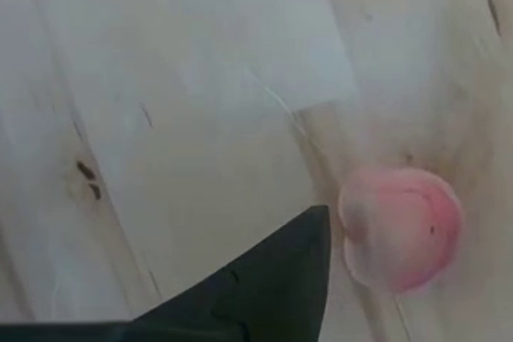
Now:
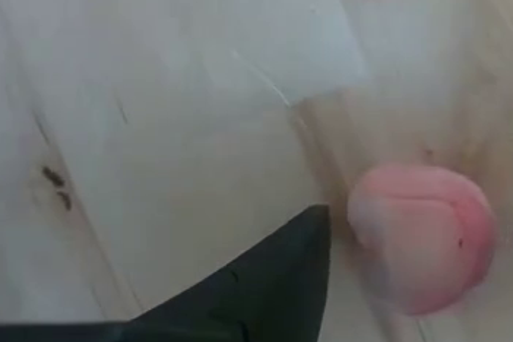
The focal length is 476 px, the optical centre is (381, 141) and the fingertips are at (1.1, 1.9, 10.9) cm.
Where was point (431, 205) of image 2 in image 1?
[409, 199]
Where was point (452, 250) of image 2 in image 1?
[425, 237]
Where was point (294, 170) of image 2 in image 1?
[293, 170]
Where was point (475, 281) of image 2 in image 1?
[444, 264]
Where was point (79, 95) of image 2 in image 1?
[110, 100]
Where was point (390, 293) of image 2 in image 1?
[372, 273]
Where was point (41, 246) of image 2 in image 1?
[73, 231]
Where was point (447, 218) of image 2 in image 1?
[422, 211]
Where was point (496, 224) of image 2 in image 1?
[462, 215]
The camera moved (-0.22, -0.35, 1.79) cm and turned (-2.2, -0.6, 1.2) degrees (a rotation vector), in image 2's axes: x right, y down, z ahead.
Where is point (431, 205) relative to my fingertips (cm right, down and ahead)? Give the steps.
Match in image 1: (409, 199)
Lens distortion: small
Without the rotation = (409, 199) rotated by (2.2, 0.6, -1.2) degrees = (415, 180)
Parallax in y = 180 - 205 = -25 px
Pixels from centre = 180 - 141 = 39 px
Depth = (focal length · move down - pixels from centre · move ahead) / parallax = (476 · (-0.35) - 39 · 1.79) / (-25) = (-166.6 - 69.81) / (-25) = -236.41 / (-25) = 9.5 cm
Right of the camera = (x - centre x) · depth / focal length = (431 - 381) · 9.5 / 476 = 1.0 cm
Down from the camera = (y - centre y) · depth / focal length = (205 - 141) · 9.5 / 476 = 1.3 cm
Offset = (right, down, depth) - fingertips = (1.0, 1.3, 9.5) - (1.1, 1.9, 10.9) = (-0.1, -0.6, -1.4) cm
Would closing now pinch that exact spot? maybe
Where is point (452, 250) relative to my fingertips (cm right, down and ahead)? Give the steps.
Match in image 1: (425, 237)
Lens distortion: small
Without the rotation = (425, 237) rotated by (2.2, 0.6, -1.2) degrees = (432, 217)
Parallax in y = 217 - 250 = -33 px
Pixels from centre = 217 - 141 = 76 px
Depth = (focal length · move down - pixels from centre · move ahead) / parallax = (476 · (-0.35) - 76 · 1.79) / (-33) = (-166.6 - 136.04) / (-33) = -302.64 / (-33) = 9.2 cm
Right of the camera = (x - centre x) · depth / focal length = (452 - 381) · 9.2 / 476 = 1.4 cm
Down from the camera = (y - centre y) · depth / focal length = (250 - 141) · 9.2 / 476 = 2.1 cm
Offset = (right, down, depth) - fingertips = (1.4, 2.1, 9.2) - (1.1, 1.9, 10.9) = (0.3, 0.2, -1.7) cm
Would closing now pinch that exact spot? yes
